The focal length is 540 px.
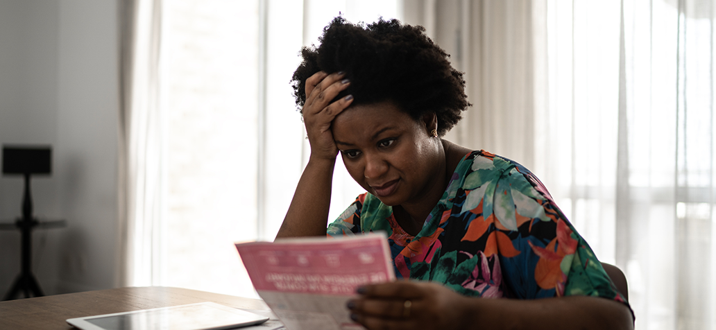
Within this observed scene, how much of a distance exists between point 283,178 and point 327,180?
5.58 ft

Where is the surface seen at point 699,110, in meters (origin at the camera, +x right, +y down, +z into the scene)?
(1.17, -0.19, 1.85)

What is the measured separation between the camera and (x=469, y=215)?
998 mm

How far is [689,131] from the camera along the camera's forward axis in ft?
6.13

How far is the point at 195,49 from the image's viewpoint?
3.69 metres

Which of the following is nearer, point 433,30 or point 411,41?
point 411,41

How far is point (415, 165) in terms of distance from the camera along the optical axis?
1.07 metres

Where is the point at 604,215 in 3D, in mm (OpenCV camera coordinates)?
(936, 193, 2051)

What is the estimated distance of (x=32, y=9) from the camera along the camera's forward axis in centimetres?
435

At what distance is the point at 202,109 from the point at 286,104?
1.04 meters

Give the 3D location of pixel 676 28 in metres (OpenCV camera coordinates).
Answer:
(1.11, -0.48, 1.89)

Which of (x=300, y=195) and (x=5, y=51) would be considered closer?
(x=300, y=195)

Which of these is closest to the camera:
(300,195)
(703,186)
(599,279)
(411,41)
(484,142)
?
(599,279)

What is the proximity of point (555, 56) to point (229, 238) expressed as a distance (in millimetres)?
2308

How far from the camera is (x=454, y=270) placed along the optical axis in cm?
96

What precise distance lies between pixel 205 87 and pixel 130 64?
52cm

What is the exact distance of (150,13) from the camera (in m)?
3.56

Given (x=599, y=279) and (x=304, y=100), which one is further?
(x=304, y=100)

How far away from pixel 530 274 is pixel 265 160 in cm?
224

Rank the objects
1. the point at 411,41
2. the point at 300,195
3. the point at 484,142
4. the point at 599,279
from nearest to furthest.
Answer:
the point at 599,279 < the point at 411,41 < the point at 300,195 < the point at 484,142

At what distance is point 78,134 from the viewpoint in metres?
4.29

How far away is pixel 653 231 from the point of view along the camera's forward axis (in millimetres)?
1957

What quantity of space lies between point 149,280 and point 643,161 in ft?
9.80
